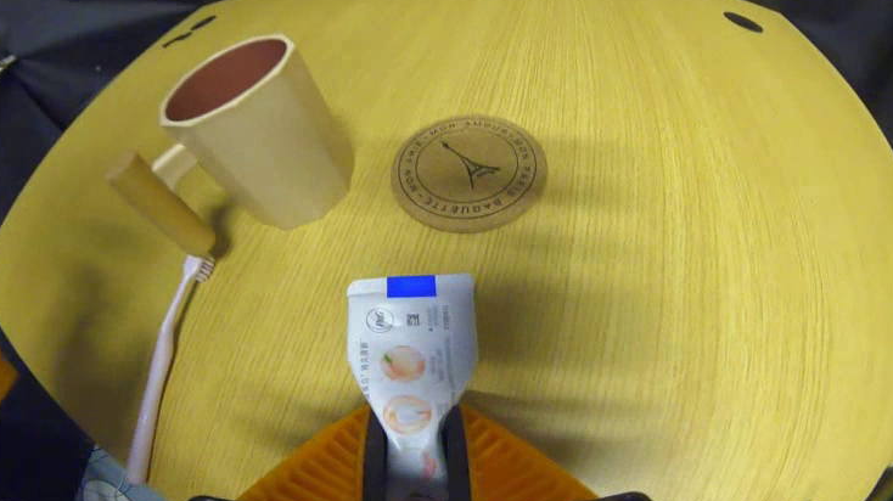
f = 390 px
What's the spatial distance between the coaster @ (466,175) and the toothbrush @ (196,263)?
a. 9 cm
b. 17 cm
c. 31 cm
b
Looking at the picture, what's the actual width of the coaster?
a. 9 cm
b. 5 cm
a
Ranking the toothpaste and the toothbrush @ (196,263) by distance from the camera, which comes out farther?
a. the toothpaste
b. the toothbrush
b
